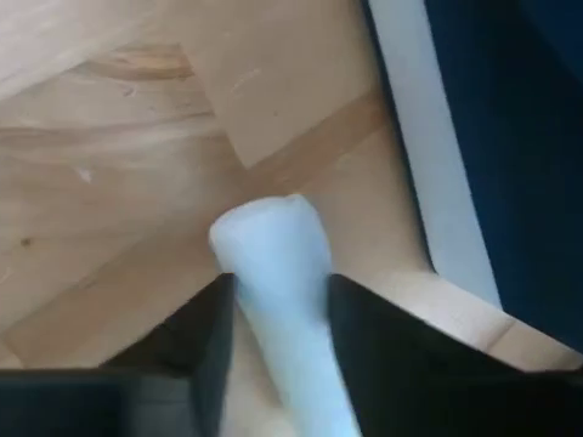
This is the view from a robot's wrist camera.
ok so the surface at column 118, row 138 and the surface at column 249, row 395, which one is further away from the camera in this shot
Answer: surface at column 249, row 395
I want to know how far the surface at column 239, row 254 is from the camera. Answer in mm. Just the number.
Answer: 108
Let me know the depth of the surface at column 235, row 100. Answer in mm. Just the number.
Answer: 114
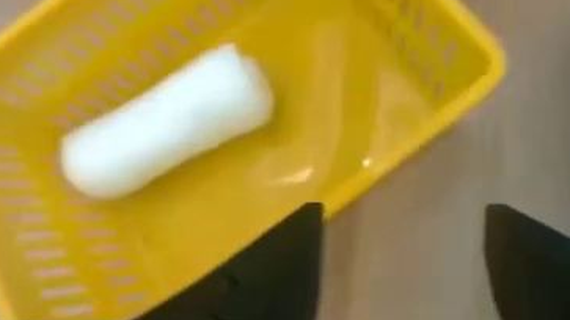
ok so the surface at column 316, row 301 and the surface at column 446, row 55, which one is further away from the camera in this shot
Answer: surface at column 446, row 55
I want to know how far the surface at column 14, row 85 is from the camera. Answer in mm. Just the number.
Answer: 195
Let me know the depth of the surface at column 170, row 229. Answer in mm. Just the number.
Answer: 210
